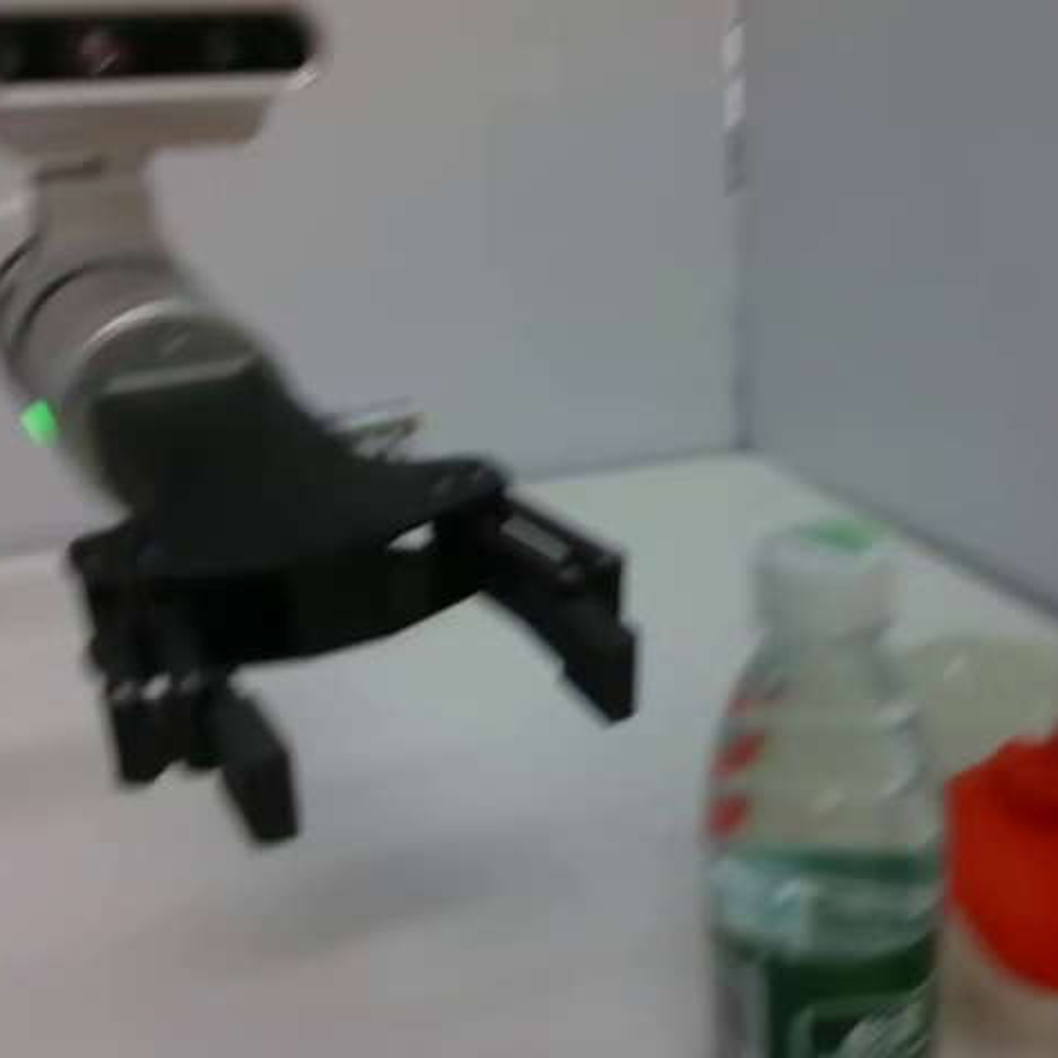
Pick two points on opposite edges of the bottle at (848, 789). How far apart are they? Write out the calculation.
Real span ≈ 5.5 cm
Edge pixels: (709, 789), (940, 789)
Apparent span = 940 - 709 = 231 px
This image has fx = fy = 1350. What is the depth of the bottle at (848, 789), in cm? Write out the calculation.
Distance from the camera = focal length × real span / apparent span = 1350 × 5.5 / 231 = 32.1 cm
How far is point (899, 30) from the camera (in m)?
0.721
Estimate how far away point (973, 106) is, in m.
0.681
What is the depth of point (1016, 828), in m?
0.420
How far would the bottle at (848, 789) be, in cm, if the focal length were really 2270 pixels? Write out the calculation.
Distance from the camera = focal length × real span / apparent span = 2270 × 5.5 / 231 = 54.0 cm
